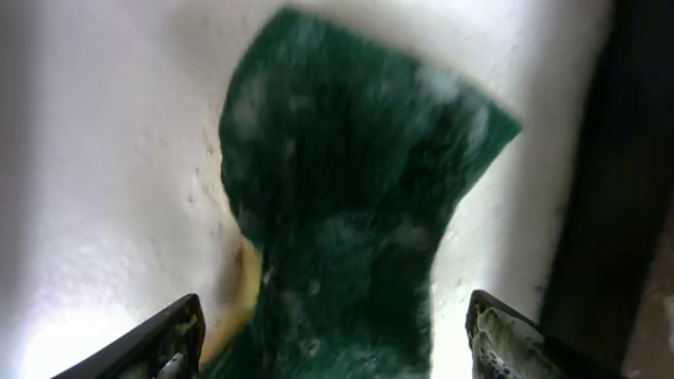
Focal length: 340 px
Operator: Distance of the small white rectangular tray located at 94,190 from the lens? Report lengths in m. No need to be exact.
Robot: ~0.10m.
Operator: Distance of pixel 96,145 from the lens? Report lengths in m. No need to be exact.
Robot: ~0.09m.
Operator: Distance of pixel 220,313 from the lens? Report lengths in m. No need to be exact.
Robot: ~0.11m.
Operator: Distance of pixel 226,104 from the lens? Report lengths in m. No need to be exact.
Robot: ~0.10m.
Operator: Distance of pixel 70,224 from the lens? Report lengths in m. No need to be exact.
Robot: ~0.10m.
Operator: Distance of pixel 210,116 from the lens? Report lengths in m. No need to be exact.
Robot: ~0.10m.
